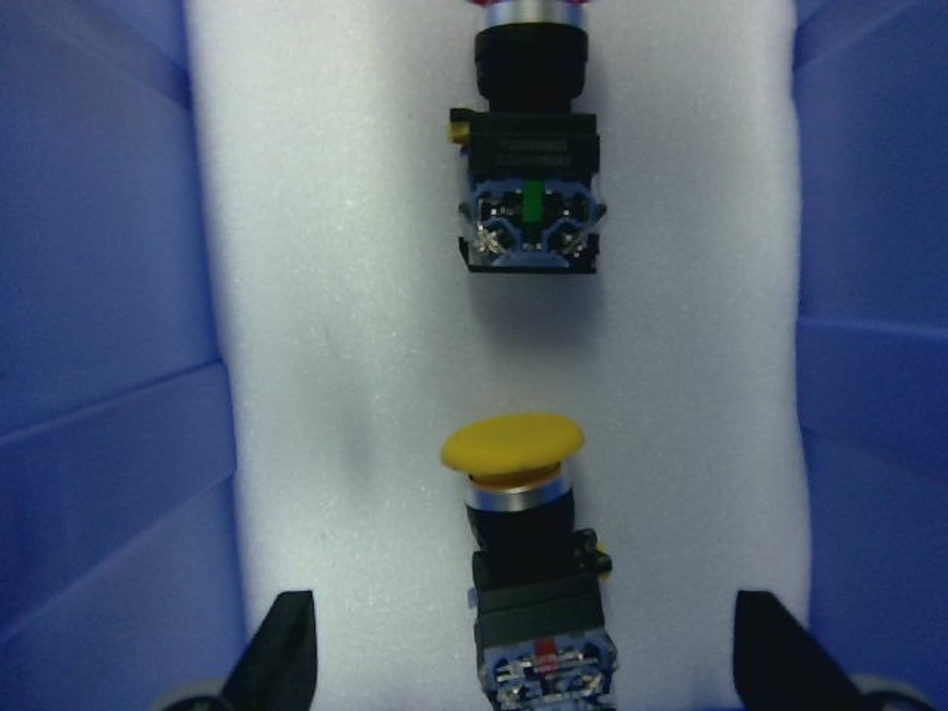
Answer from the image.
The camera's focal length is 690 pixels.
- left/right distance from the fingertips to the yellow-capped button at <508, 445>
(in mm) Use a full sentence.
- I need to move sideways to line up with the yellow-capped button at <508, 445>, and the move is 4 mm left.
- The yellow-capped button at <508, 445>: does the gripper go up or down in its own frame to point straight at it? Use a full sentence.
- In the gripper's frame, pointing straight at the yellow-capped button at <508, 445> requires the gripper to move up.
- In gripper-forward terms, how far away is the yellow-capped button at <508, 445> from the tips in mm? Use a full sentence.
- In the gripper's forward direction, the gap from the tips to the yellow-capped button at <508, 445> measures 29 mm.
